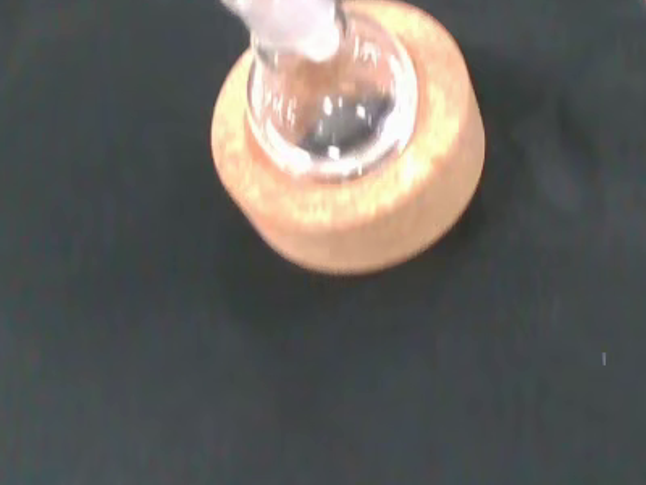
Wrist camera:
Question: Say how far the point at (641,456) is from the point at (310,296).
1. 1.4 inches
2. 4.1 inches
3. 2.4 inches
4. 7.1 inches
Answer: 2

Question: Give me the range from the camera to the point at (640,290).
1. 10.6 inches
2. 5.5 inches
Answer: 1

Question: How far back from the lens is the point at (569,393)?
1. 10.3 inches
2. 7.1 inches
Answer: 1

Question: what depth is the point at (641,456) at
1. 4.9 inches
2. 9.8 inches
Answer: 2

